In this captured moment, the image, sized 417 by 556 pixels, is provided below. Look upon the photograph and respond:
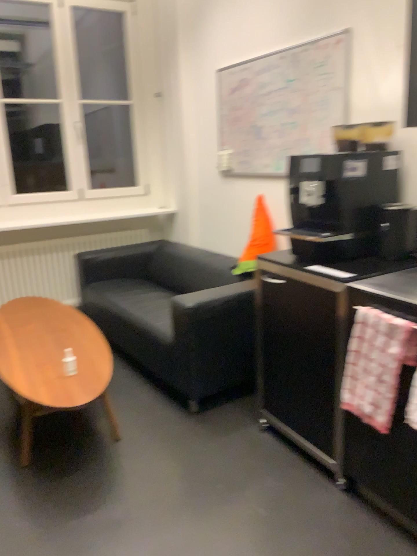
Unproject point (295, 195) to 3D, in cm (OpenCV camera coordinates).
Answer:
(37, -32, 194)

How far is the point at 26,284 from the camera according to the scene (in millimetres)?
3738

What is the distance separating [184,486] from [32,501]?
2.06ft

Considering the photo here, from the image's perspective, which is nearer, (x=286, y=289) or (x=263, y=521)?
(x=263, y=521)

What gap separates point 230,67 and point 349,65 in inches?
40.9

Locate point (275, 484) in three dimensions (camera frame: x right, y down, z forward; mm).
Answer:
(289, 899, 1970)

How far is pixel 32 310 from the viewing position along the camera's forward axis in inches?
119

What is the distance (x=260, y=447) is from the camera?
7.29ft

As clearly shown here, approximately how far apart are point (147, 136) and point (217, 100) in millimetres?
1042

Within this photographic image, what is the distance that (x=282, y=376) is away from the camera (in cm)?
216

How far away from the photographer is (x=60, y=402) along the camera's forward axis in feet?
6.57

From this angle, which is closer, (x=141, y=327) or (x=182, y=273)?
(x=141, y=327)

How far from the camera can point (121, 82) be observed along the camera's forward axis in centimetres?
407

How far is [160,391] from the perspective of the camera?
110 inches

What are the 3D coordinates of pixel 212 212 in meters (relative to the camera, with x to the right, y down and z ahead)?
(0.04, -0.45, 3.55)

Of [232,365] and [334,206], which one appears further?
[232,365]

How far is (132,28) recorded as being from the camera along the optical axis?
12.4ft

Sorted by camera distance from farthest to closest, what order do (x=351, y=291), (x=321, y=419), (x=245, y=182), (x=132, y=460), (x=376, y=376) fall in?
(x=245, y=182)
(x=132, y=460)
(x=321, y=419)
(x=351, y=291)
(x=376, y=376)

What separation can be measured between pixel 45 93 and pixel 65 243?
1.24 m

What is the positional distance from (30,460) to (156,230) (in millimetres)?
2394

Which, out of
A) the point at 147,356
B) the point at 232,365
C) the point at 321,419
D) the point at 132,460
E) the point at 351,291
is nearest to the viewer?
the point at 351,291

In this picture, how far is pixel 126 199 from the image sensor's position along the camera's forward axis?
4211mm

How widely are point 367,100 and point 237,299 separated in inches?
44.6
